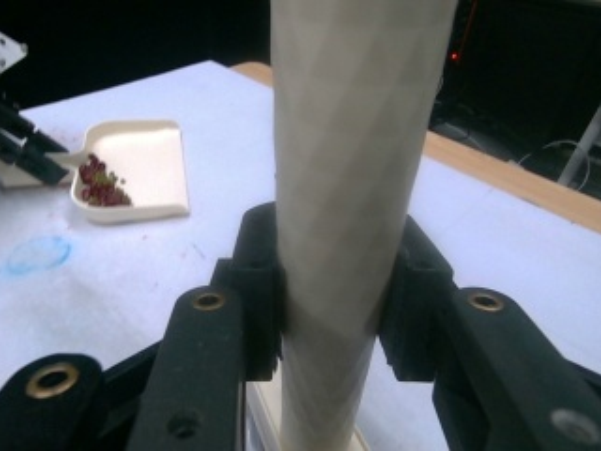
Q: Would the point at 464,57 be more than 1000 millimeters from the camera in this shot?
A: yes
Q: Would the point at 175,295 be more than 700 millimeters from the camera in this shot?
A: no
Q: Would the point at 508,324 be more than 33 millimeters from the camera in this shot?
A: yes
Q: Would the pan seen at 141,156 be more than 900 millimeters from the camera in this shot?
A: no
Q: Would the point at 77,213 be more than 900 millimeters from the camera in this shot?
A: no
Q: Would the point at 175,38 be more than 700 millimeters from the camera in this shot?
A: yes
